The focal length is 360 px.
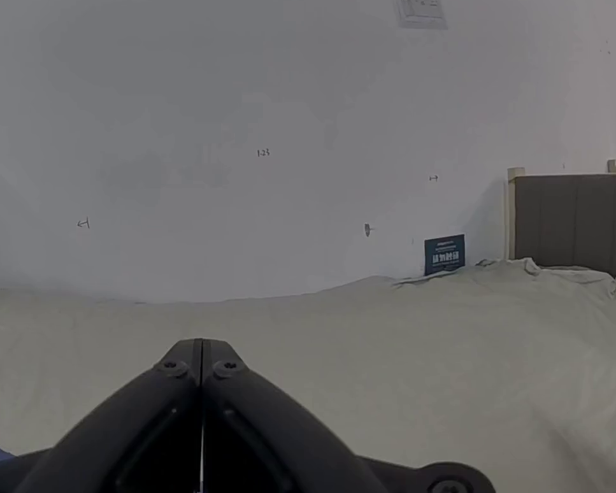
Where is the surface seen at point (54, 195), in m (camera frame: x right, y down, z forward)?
(-0.873, -0.155, 1.029)

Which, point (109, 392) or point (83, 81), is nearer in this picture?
point (109, 392)

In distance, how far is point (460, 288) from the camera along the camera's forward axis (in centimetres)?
106.2

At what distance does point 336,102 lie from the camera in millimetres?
1162

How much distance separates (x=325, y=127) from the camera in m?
1.17

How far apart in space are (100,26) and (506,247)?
68.32 inches

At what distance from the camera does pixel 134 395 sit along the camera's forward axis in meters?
0.08

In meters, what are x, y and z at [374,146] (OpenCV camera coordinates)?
(0.237, -0.331, 1.213)

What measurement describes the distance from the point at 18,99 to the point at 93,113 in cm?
33.9

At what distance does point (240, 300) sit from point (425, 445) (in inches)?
30.45

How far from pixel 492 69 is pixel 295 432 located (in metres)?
1.59

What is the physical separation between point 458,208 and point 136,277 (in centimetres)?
118.6

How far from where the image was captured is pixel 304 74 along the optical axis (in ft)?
3.69

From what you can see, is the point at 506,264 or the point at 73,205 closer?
the point at 73,205

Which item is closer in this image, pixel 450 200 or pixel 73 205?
pixel 73 205

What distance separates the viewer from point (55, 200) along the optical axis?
1033 mm

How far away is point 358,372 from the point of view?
655 mm

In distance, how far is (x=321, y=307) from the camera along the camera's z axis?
1024 millimetres

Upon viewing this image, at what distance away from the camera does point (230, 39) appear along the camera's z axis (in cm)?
105.5

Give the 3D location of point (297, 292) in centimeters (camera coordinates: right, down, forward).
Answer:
(-3.1, 15.5, 124.0)

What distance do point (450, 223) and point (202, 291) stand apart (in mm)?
923

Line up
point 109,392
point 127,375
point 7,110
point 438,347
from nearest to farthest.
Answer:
point 109,392, point 127,375, point 438,347, point 7,110

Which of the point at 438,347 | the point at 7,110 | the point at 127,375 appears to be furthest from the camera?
the point at 7,110
